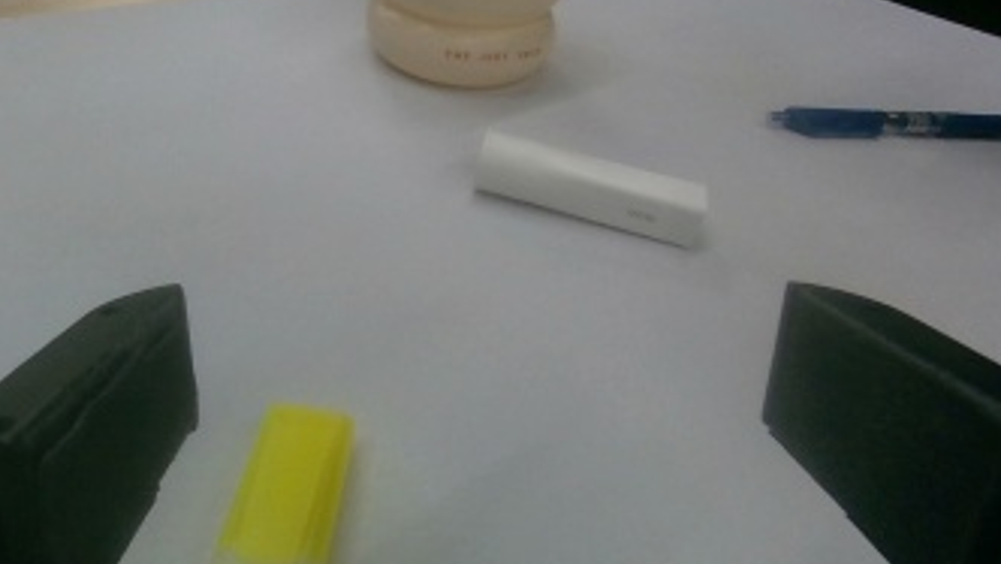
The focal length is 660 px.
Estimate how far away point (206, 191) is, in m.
0.257
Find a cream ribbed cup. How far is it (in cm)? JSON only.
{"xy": [468, 1], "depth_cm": 30.4}
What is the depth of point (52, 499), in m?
0.061
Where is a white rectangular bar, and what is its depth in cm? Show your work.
Pixel: (592, 188)
Opposite edges: (478, 160), (702, 219)
Span in the image = √((702 - 478)² + (219 - 160)²) = 232 px
Physical span ≈ 8.8 cm
Distance = focal length × physical span / span in the image = 660 × 8.8 / 232 = 25.0 cm
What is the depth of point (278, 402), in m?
0.186
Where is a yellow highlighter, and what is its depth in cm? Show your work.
Pixel: (281, 529)
Opposite edges: (228, 513), (334, 539)
Span in the image = √((334 - 228)² + (539 - 513)²) = 109 px
Physical span ≈ 2.4 cm
Distance = focal length × physical span / span in the image = 660 × 2.4 / 109 = 14.5 cm
